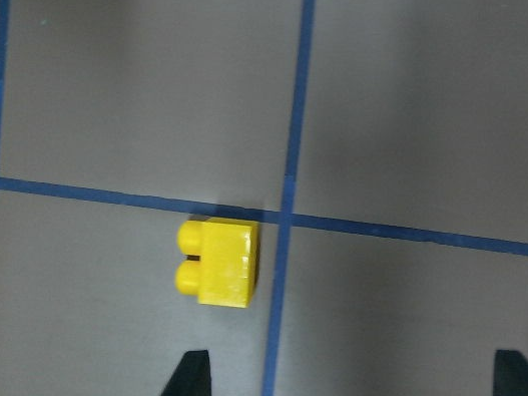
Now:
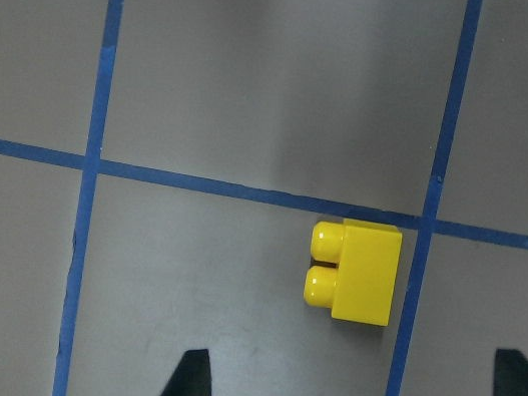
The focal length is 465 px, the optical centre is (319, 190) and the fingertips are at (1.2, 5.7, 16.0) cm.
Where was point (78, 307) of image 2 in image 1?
out of view
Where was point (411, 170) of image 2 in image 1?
[267, 172]
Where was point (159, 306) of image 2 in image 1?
[59, 303]
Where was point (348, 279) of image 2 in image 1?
[210, 270]
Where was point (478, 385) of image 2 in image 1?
[342, 359]
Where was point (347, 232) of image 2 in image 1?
[204, 229]
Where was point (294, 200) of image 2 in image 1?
[166, 202]
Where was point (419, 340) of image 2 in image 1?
[288, 321]
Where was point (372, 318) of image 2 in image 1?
[235, 302]
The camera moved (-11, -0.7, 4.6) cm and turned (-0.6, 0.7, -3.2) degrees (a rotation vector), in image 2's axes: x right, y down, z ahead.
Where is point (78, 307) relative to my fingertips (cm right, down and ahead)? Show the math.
In image 1: out of view, so can't triangulate
Estimated depth ≈ 33.3 cm
Right of the camera = (x − centre x) × depth ÷ focal length = (78 − 319) × 33.3 ÷ 465 = -17.3 cm
Down from the camera = (y − centre y) × depth ÷ focal length = (307 − 190) × 33.3 ÷ 465 = 8.4 cm
Offset = (right, down, depth) − fingertips = (-17.3, 8.4, 33.3) − (1.2, 5.7, 16.0) = (-18.5, 2.7, 17.3) cm
Would closing now pinch that exact spot? no
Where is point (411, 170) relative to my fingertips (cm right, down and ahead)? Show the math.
In image 1: (267, 172)
Lens distortion: small
With the camera's turn undone = (267, 172) rotated by (0.6, -0.7, 3.2) degrees = (262, 164)
Disparity in x = 262 − 411 = -149 px
Pixels from centre = 262 − 319 = -57 px
Depth = (focal length × move right − pixels from centre × move ahead) ÷ disparity = (465 × (-11) − (-57) × 4.6) ÷ (-149) = (-5115 − (-262.2)) ÷ (-149) = -4852.8 ÷ (-149) = 32.6 cm
Right of the camera = (x − centre x) × depth ÷ focal length = (411 − 319) × 32.6 ÷ 465 = 6.4 cm
Down from the camera = (y − centre y) × depth ÷ focal length = (170 − 190) × 32.6 ÷ 465 = -1.4 cm
Offset = (right, down, depth) − fingertips = (6.4, -1.4, 32.6) − (1.2, 5.7, 16.0) = (5.2, -7.1, 16.6) cm
Would closing now pinch that exact spot? no
